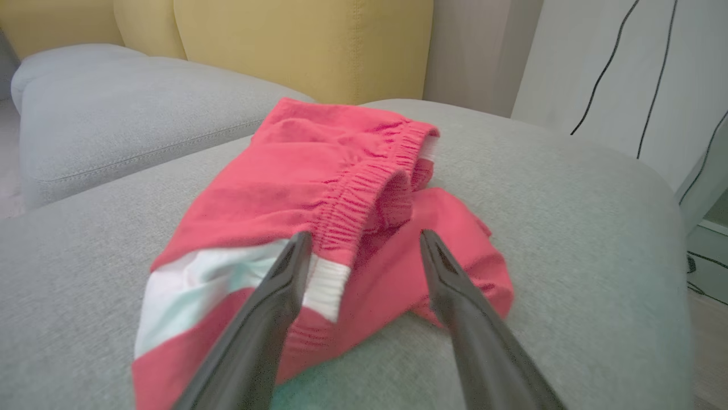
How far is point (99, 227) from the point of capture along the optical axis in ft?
0.669

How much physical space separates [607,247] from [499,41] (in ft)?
2.212

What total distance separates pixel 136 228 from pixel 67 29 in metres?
2.635

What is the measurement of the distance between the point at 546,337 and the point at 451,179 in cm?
15.8

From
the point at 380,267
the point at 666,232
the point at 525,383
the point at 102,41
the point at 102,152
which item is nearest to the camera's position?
the point at 525,383

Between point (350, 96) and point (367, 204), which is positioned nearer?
point (367, 204)

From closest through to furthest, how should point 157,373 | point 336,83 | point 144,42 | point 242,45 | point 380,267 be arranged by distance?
point 157,373, point 380,267, point 336,83, point 242,45, point 144,42

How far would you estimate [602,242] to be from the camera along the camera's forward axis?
0.219m

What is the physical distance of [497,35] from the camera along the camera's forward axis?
2.222ft

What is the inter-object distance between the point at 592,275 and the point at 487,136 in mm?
233

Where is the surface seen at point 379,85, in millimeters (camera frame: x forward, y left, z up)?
(691, -36, 330)

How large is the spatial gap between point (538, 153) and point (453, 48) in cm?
57.2

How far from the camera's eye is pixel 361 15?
1.910ft

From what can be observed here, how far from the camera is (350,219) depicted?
0.109m

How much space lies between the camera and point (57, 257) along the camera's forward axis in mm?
178

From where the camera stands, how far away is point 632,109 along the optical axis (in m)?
0.694

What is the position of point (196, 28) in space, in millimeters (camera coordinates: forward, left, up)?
(1073, 670, 755)

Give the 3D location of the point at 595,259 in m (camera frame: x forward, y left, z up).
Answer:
(0.203, -0.173, -0.031)

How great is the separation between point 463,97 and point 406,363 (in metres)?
0.832

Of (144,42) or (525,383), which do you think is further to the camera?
(144,42)

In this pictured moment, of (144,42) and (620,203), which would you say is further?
(144,42)

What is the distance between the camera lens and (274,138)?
0.521 ft

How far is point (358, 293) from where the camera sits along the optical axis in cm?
13.4
